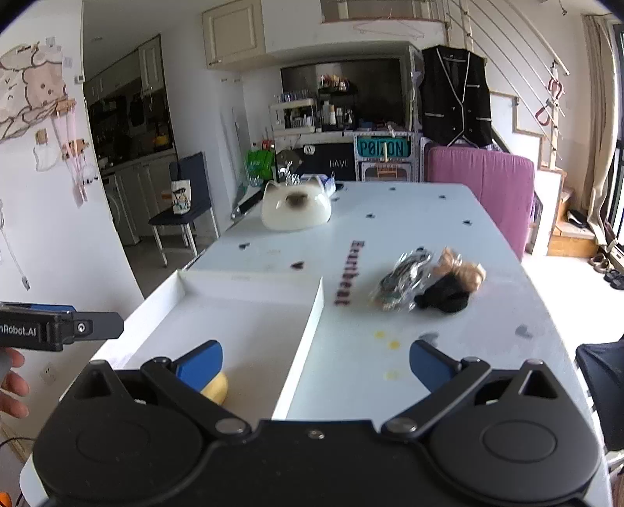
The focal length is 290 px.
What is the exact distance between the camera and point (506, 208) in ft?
5.075

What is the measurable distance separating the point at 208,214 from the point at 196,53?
1349 millimetres

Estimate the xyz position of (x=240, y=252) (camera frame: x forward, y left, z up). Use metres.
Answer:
(0.633, 0.173, 0.041)

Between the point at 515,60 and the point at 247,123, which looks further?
the point at 247,123

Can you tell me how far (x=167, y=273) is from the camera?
2.098 m

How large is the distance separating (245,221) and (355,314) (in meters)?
0.493

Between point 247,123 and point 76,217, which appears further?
point 247,123

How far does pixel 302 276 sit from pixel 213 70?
212.2cm

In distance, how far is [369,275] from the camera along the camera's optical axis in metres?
0.509

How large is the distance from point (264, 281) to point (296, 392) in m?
0.191

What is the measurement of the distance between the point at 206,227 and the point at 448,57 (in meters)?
2.267

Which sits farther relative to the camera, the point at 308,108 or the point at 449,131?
the point at 308,108

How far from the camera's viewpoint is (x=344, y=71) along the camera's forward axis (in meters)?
1.888

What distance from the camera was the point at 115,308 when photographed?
1248mm

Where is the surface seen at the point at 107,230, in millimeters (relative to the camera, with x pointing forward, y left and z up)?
(1178, 1062, 203)

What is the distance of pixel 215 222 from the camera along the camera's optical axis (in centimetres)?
230.3

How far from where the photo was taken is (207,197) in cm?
213.4

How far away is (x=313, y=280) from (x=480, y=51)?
6.310ft

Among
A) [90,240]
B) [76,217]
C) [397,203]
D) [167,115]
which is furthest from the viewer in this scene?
[167,115]

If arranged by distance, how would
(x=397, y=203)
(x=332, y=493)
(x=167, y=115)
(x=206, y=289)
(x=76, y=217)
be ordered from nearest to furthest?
1. (x=332, y=493)
2. (x=206, y=289)
3. (x=397, y=203)
4. (x=76, y=217)
5. (x=167, y=115)

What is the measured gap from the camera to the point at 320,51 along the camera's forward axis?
1620 millimetres

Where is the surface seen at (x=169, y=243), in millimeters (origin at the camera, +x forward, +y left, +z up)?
(2491, 1402, 254)

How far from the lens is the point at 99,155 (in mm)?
2481
